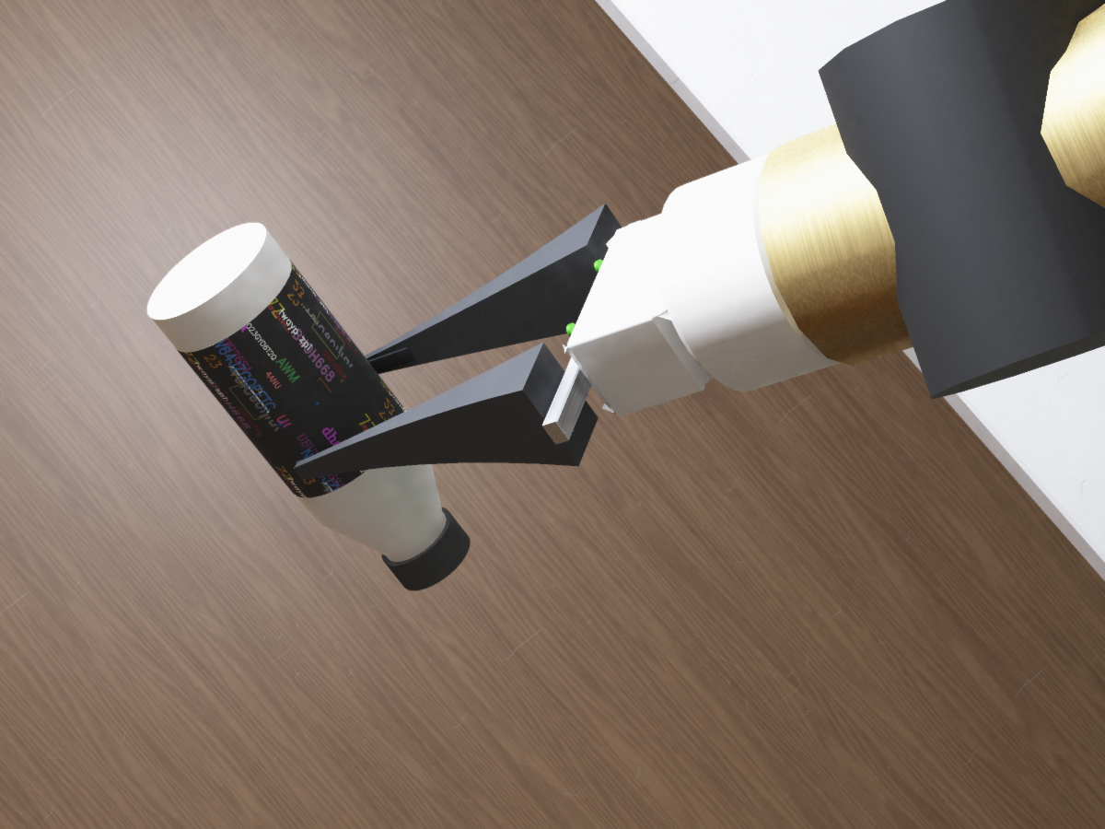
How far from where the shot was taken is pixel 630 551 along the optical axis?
1.825 m

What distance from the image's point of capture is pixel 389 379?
6.009 ft

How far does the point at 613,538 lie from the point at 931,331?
109.4 cm

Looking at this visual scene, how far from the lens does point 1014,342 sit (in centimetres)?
71.7

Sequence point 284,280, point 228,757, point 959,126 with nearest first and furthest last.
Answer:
point 959,126, point 284,280, point 228,757

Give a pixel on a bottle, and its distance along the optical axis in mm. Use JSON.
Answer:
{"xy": [303, 395], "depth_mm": 876}

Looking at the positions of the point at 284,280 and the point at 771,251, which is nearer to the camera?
the point at 771,251

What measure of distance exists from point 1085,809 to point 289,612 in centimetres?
57.9

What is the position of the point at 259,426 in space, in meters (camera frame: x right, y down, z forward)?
(-0.101, 0.004, 0.883)

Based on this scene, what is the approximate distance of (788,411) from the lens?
1840mm

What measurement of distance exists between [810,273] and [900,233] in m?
0.033

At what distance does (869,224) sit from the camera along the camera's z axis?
750mm

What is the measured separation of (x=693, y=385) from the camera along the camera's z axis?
80.7 cm

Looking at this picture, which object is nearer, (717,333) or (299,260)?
(717,333)

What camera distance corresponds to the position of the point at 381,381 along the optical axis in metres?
0.904

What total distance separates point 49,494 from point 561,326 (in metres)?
1.001

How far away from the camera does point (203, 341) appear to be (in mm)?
864

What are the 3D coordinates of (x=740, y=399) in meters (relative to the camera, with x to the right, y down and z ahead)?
(0.135, -0.011, 1.839)
